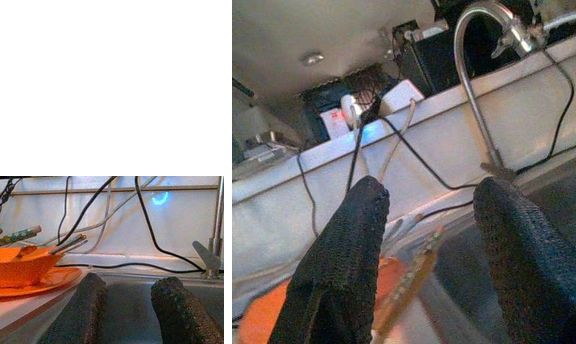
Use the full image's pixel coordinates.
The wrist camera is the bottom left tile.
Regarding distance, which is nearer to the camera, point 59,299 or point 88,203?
point 59,299

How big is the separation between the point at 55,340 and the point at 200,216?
18.83 inches

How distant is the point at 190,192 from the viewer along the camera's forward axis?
0.474 meters

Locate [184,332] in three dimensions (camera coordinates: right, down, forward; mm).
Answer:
(25, 25, 69)

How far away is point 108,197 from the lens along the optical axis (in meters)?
0.496

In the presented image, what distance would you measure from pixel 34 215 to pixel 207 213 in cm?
43.6

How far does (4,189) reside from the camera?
22.65 inches

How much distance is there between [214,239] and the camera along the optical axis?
431mm

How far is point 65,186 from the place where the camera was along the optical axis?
539 millimetres

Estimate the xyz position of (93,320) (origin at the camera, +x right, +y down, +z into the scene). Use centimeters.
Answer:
(-0.6, 2.0, 6.7)

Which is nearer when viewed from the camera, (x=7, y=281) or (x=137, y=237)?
(x=7, y=281)

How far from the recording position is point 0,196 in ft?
1.925

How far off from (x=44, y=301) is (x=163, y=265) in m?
0.292

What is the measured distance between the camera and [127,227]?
0.511 m

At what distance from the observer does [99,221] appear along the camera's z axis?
1.717ft

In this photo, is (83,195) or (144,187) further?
(83,195)
